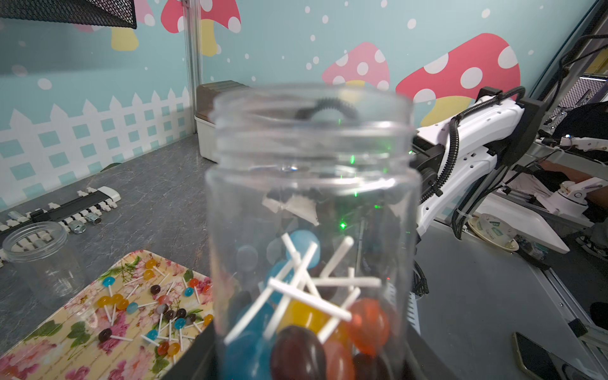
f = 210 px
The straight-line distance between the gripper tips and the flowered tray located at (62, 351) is 394 millimetres.
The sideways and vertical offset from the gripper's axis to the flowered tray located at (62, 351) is 316 millimetres left and 217 millimetres down.
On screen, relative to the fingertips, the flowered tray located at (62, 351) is lower.
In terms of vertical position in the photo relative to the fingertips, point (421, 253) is further up.
